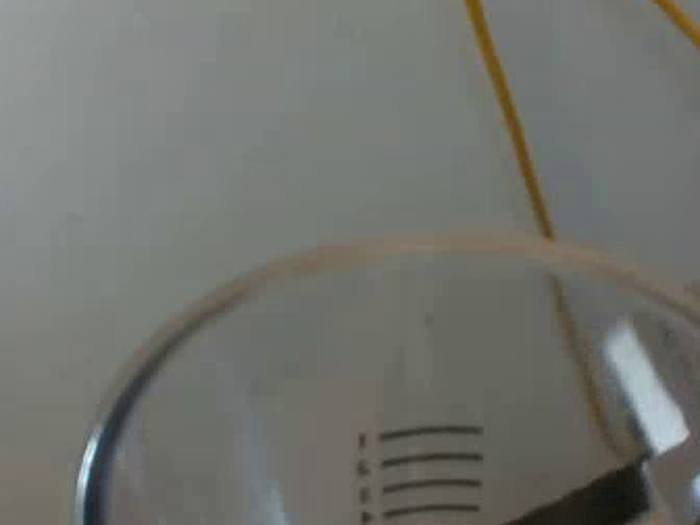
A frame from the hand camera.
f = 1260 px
Query: So how far away from us is point [594, 240] in this picture?
Result: about 1147 mm
Query: Camera distance of point [444, 65]?
Result: about 1018 mm
Query: Give the depth of point [44, 421] relative to the camera.
Result: about 1132 mm
Query: Is point [592, 167] more than 700 mm from where the picture was taken? (Y/N)
Result: Y
Query: How far does point [111, 207] lie from the point of view of this shot?
Result: about 1028 mm
